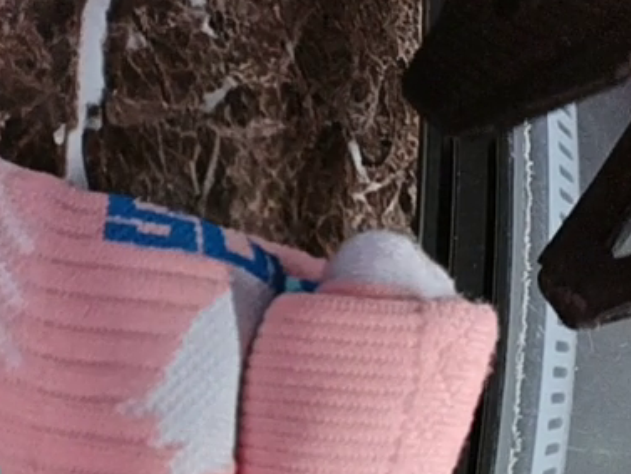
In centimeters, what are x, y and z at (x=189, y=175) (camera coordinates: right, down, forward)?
(-2.4, -1.2, 10.9)

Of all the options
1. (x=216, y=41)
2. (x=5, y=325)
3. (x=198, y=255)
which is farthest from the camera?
(x=216, y=41)

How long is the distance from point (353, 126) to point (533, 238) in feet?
0.331

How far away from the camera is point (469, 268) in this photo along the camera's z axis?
18.0 centimetres

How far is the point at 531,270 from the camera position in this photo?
0.203 m

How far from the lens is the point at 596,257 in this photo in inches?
3.91

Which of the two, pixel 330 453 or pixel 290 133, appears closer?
pixel 330 453

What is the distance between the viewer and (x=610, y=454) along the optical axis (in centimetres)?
28.0

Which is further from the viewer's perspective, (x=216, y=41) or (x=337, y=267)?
(x=216, y=41)

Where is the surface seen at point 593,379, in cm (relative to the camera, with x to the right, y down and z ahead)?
(13.9, 6.7, 25.7)

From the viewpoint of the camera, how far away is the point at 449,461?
0.274ft

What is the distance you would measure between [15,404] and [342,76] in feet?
0.368

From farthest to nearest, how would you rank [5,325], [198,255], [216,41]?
[216,41], [198,255], [5,325]

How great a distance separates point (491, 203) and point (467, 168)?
1.9 cm

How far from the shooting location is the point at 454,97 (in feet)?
0.227

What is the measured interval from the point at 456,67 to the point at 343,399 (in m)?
0.047

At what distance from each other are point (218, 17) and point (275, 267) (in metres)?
0.060

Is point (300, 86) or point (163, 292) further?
point (300, 86)

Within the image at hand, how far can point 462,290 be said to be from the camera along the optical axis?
176mm

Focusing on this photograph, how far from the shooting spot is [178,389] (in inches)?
2.82

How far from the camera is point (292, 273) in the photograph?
9.4 centimetres

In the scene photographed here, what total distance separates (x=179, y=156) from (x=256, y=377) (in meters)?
0.049

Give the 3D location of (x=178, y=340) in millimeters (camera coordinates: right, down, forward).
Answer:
(-18, 14, 74)
